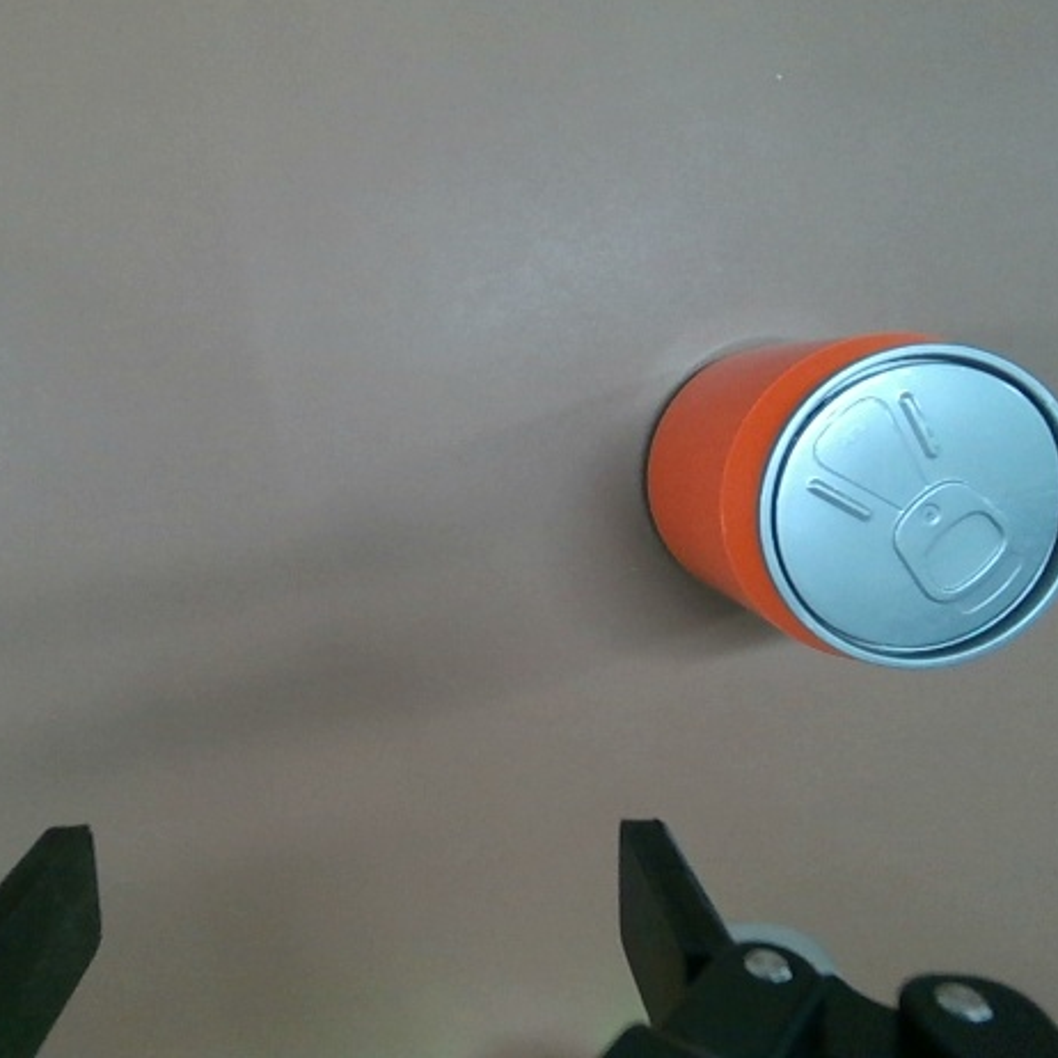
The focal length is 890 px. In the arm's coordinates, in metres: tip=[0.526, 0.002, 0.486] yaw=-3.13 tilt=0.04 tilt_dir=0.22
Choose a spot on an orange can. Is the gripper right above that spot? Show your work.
Orange can: at (871, 498)
Going straight down, the gripper lands at: (425, 510)
Error right in the image: about 0.231 m
Error up in the image: about 0.028 m
Image right, in the arm's axes = (cos(yaw), sin(yaw)) = (cos(-3.13), sin(-3.13)) = (-1.000, -0.012)
Image up, in the arm's axes = (-sin(yaw), cos(yaw)) = (0.012, -1.000)
Move = error right * image right + error up * image up = 0.231 * (-1.000, -0.012) + 0.028 * (0.012, -1.000) = (-0.231, -0.031) m
Target = tip + move = (0.526, 0.002) + (-0.231, -0.031) = (0.295, -0.029) m
Distance to move = sqrt((-0.231)^2 + (-0.031)^2) = 0.233 m
Lined up (within 0.02 m)? 0.233 >= 0.02, so no
